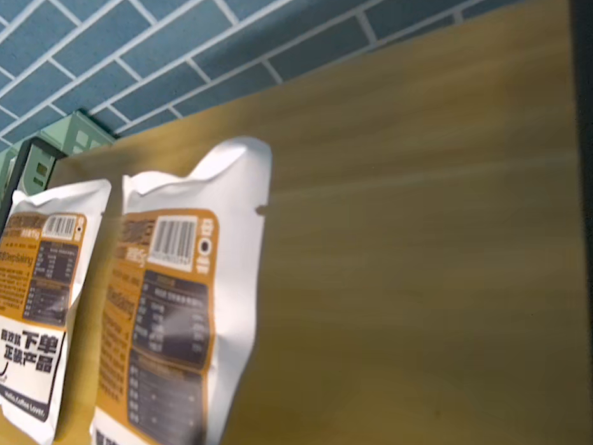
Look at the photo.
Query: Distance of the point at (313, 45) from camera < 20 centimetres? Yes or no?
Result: No
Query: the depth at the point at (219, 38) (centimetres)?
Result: 41.0 centimetres
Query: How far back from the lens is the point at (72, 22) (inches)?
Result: 14.9 inches
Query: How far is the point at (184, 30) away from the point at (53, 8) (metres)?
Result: 0.124 metres
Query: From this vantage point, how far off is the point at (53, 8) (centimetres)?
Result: 36.3 centimetres
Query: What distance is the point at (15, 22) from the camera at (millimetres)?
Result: 370 millimetres
